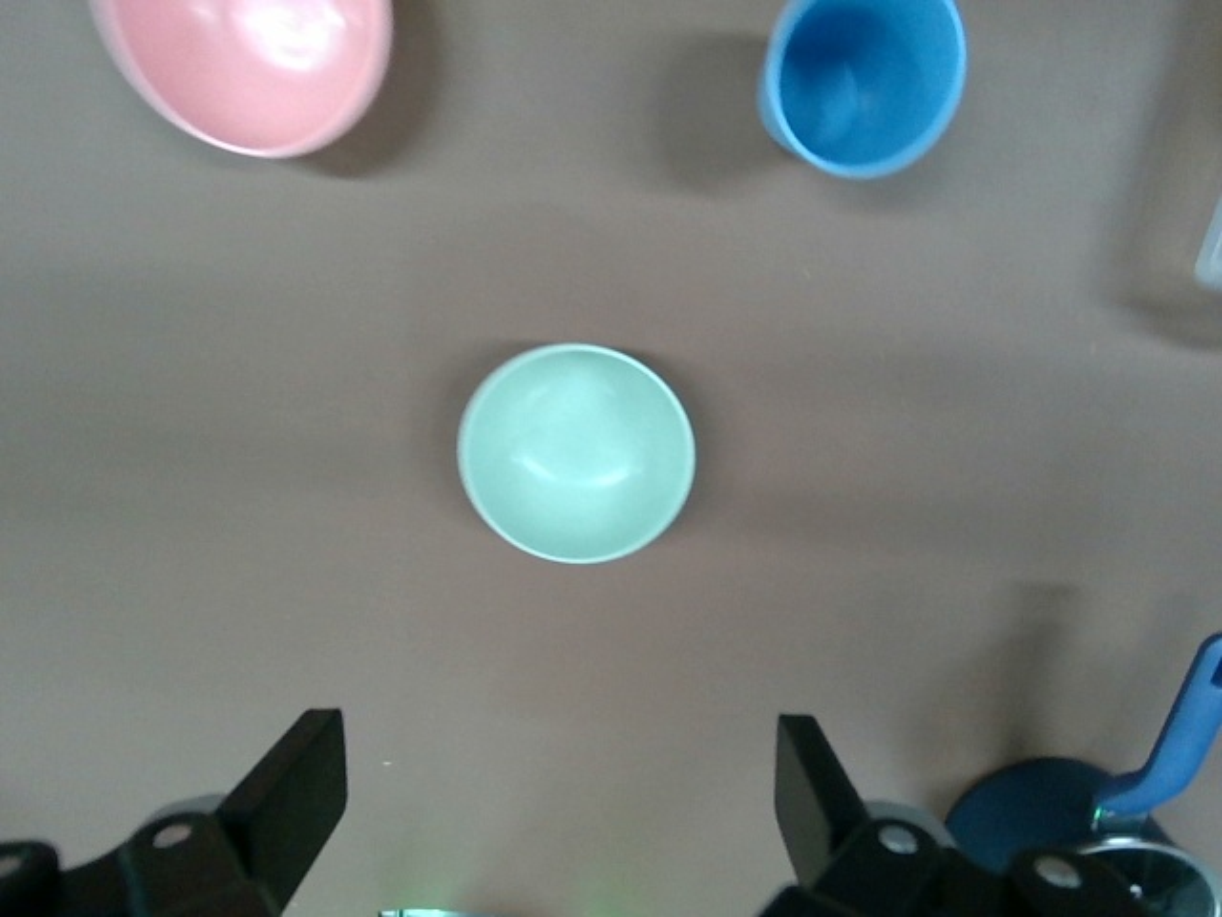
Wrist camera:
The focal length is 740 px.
Relative to the blue cup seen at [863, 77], is steering to the left a move away from or toward it?
Away from
Would the blue cup mostly fit inside a crop of the image's left half?
No
